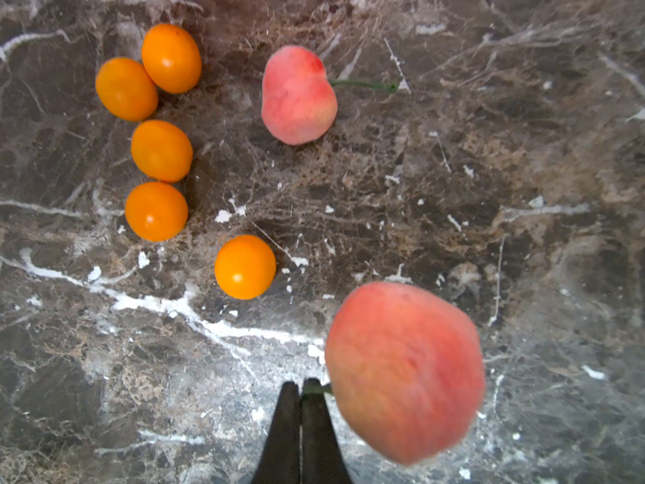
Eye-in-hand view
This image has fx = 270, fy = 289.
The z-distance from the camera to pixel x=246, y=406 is 167 millimeters.
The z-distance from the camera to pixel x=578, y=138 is 153 millimeters.
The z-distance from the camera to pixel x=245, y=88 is 169 millimeters.
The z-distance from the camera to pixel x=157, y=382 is 173 millimeters.
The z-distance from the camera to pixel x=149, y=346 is 173 millimeters.
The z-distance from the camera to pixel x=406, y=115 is 161 millimeters.
